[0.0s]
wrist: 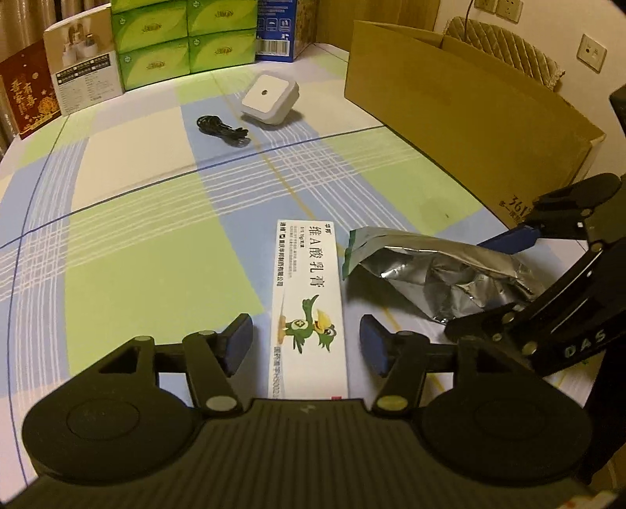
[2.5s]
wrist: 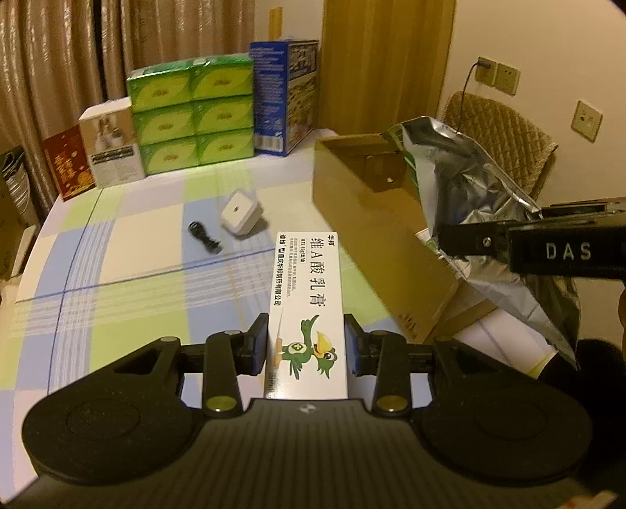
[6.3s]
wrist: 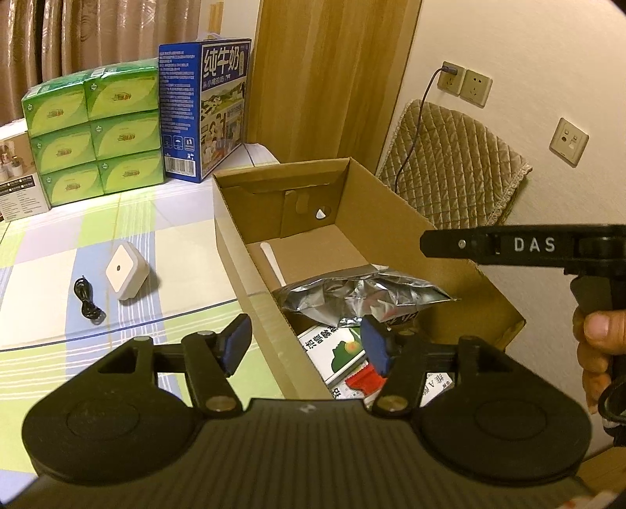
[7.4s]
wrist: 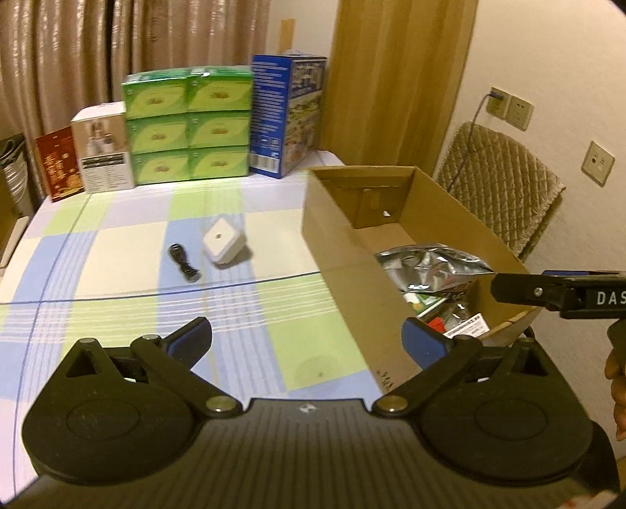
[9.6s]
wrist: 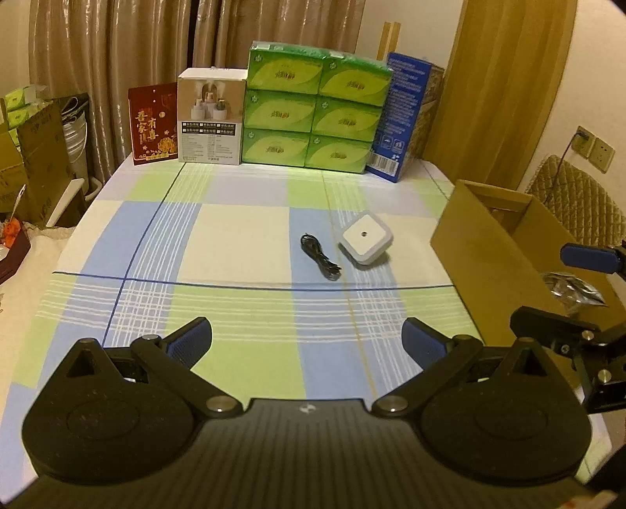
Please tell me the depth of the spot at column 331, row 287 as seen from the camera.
The depth is 36.8 cm.
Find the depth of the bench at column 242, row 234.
The depth is 41.4 cm.
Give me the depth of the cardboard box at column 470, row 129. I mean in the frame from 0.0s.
Around 24.5 cm.
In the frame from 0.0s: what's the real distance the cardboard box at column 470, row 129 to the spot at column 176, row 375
The distance is about 32.3 cm.
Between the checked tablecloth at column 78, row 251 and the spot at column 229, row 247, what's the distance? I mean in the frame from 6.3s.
Just about 28.8 cm.
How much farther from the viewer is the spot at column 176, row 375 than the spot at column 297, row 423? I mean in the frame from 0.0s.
The spot at column 176, row 375 is 8.9 cm farther back.
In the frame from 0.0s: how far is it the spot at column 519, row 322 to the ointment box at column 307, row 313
That's roughly 10.7 cm.
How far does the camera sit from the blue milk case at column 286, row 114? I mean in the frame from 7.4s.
It's roughly 55.8 cm from the lens.
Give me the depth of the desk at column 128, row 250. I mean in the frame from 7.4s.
The depth is 42.3 cm.
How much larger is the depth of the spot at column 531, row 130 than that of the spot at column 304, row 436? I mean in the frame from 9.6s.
About 67.8 cm.
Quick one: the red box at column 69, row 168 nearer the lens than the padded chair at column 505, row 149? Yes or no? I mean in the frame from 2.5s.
Yes
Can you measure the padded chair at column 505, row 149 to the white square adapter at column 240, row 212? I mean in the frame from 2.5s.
Close to 75.9 cm.
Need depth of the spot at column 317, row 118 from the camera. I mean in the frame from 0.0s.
That's 35.2 cm.
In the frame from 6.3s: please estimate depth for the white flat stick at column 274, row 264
Around 41.1 cm.
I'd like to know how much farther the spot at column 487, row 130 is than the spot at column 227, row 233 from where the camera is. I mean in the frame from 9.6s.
by 30.6 cm
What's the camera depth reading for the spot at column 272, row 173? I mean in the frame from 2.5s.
It's roughly 61.5 cm from the lens.
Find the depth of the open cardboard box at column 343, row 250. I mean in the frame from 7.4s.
Close to 34.8 cm.
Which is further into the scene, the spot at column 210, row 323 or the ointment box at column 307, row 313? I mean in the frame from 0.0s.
Looks like the spot at column 210, row 323.
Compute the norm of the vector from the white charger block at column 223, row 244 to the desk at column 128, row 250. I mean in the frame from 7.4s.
I'd say 17.8 cm.
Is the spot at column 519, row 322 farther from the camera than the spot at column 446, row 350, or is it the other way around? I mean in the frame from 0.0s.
Looks like the spot at column 519, row 322.
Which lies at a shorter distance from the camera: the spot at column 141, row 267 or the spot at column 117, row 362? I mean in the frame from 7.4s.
The closer one is the spot at column 117, row 362.
